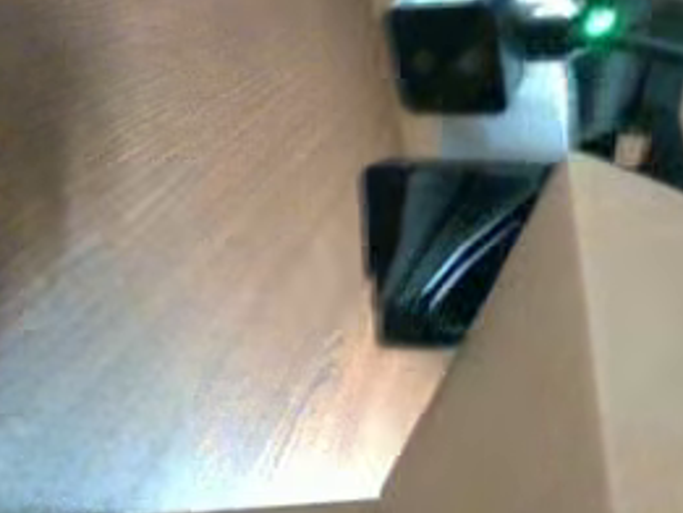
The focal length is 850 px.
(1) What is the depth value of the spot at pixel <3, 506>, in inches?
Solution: 10.0 inches.
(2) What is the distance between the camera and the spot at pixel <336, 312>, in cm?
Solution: 59.4 centimeters.
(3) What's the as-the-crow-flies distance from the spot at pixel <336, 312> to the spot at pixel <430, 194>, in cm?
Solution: 31.4 centimeters.
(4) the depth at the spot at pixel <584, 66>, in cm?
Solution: 34.0 centimeters.
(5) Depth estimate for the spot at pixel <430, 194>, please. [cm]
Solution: 28.8 centimeters.
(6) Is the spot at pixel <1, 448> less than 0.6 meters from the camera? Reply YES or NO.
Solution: YES.
